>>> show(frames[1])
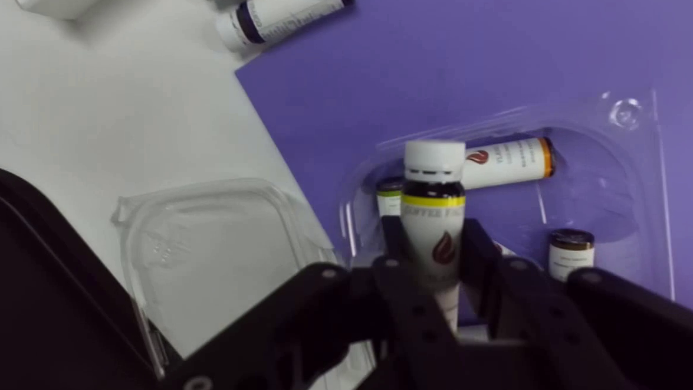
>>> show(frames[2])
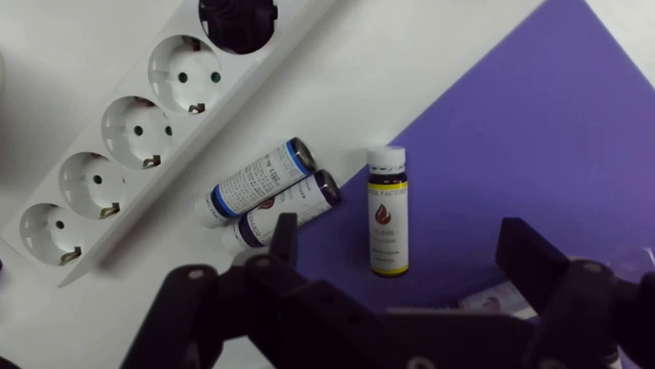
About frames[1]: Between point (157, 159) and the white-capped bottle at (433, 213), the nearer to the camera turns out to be the white-capped bottle at (433, 213).
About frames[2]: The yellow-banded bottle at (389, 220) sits 22cm from the camera.
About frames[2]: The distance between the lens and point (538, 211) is 24cm.
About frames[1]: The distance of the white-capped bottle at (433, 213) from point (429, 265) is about 2cm.
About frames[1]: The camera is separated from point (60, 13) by 26cm.
